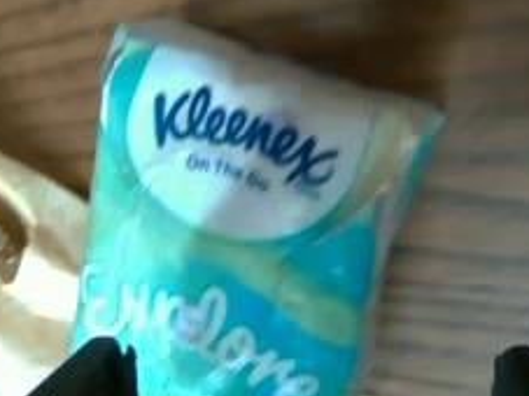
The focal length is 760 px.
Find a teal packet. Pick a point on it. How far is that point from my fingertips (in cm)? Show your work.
Where the fingertips would meet: pixel (329, 381), depth ≈ 9.5 cm
Teal packet: pixel (257, 157), depth ≈ 10.9 cm
Ahead = object depth − fingertip depth = 10.9 − 9.5 = 1.4 cm
Right of the fingertips ≈ -1.0 cm
Down from the fingertips ≈ -2.7 cm
Straight-line distance = √(ahead² + right² + down²) = √(1.4² + (-1.0)² + (-2.7)²) = 3.2 cm
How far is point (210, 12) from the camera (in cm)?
14.2
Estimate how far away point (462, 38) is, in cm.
12.6
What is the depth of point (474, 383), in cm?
14.7
